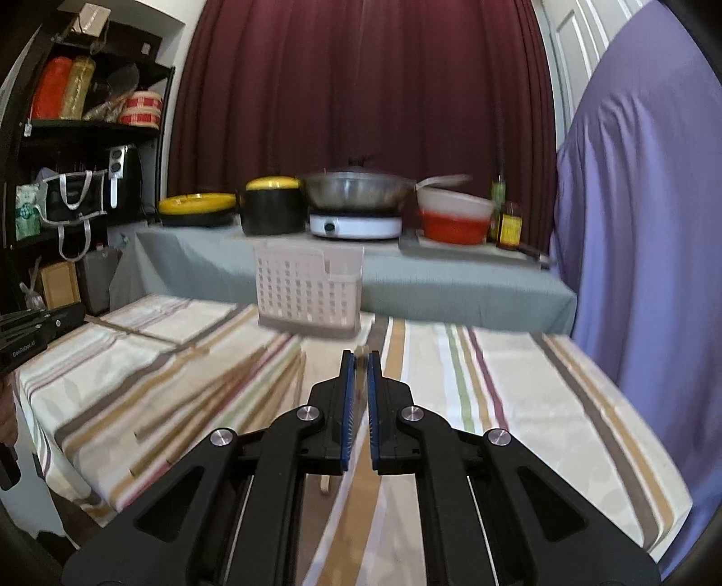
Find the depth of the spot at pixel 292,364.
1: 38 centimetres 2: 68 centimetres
1
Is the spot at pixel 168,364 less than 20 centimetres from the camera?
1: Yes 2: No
2
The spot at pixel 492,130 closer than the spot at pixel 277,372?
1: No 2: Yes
1
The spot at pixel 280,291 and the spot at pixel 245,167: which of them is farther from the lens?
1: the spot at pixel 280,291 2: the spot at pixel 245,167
2
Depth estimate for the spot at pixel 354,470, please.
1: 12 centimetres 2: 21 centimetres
2
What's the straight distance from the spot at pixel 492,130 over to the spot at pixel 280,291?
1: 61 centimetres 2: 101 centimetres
2
